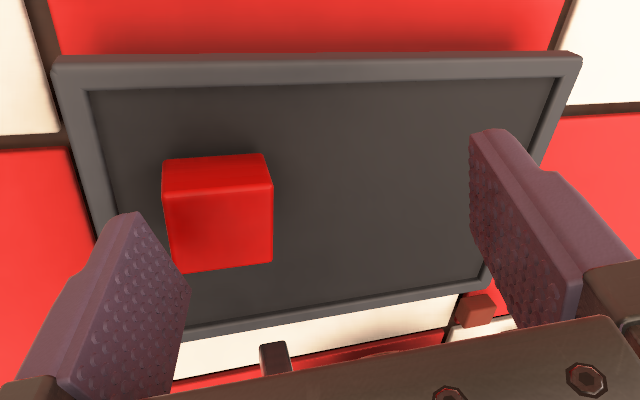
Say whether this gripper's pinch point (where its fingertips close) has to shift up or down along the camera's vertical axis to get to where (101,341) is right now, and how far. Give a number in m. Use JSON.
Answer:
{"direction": "down", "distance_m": 0.025}

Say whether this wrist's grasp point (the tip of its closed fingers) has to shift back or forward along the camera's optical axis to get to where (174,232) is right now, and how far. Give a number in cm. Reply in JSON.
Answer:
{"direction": "forward", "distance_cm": 2.7}

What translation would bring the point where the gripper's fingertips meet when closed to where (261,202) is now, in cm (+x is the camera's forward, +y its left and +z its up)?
(2.9, 2.0, 0.6)

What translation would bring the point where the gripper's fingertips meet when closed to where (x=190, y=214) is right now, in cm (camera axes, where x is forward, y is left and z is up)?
(2.4, 4.5, 0.1)

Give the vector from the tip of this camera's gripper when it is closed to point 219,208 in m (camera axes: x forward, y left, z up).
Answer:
(0.026, 0.035, 0.003)

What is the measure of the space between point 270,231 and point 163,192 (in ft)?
0.143

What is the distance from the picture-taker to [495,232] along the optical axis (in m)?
0.110

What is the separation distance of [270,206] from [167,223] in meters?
0.038

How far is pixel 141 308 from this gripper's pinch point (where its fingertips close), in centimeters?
5.4

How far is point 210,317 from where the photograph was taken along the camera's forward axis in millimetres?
233

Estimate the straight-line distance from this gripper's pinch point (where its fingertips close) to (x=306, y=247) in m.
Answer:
0.094

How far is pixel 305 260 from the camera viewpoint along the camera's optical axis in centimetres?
22.8

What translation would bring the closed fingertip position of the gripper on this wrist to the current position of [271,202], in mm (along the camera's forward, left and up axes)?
(31, 16, 6)

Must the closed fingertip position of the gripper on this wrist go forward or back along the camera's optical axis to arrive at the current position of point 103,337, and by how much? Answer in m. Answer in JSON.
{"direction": "back", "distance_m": 0.034}

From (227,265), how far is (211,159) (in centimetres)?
4.3

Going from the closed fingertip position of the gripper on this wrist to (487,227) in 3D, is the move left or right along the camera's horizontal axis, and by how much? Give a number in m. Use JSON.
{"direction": "right", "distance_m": 0.048}

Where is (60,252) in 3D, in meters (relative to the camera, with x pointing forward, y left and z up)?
(0.224, 0.136, -0.028)

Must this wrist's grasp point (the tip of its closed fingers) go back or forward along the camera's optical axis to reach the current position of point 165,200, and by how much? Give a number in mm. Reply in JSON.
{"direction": "forward", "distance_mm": 18}

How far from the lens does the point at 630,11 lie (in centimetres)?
23.7

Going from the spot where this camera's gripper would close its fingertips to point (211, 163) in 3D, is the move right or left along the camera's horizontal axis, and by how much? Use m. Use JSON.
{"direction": "left", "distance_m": 0.040}
